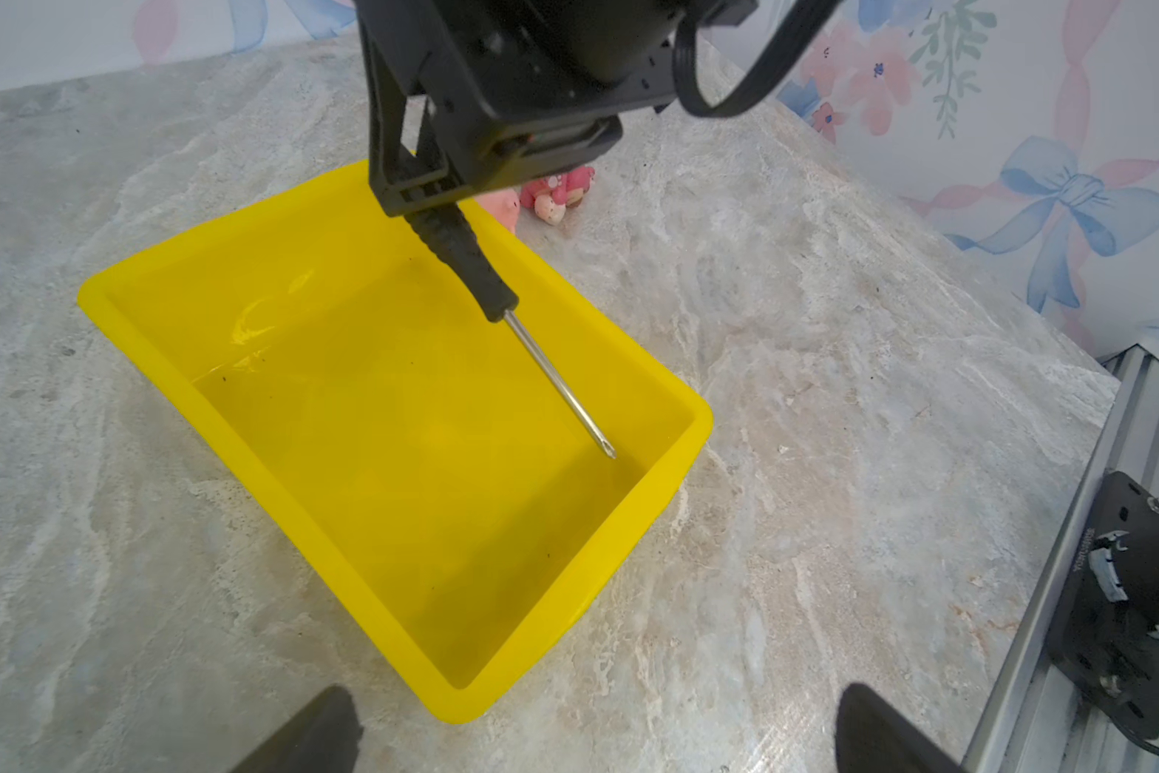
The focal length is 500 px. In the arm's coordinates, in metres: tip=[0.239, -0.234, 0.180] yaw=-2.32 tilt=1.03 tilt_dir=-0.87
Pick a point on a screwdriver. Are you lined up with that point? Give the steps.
Screwdriver: at (443, 228)
Where the gripper would land if lowered straight down: (520, 737)
Error right in the image ~ -0.053 m
Error up in the image ~ 0.154 m
Image right, in the arm's axes = (cos(yaw), sin(yaw)) = (cos(-2.32), sin(-2.32)) = (-0.681, -0.732)
Image up, in the arm's axes = (-sin(yaw), cos(yaw)) = (0.732, -0.681)
Move = error right * image right + error up * image up = -0.053 * (-0.681, -0.732) + 0.154 * (0.732, -0.681) = (0.149, -0.066) m
New position = tip + move = (0.239, -0.234) + (0.149, -0.066) = (0.388, -0.300) m
Length of the move = sqrt(0.149**2 + (-0.066)**2) = 0.163 m
Lined up (within 0.02 m)? 0.163 >= 0.02, so no
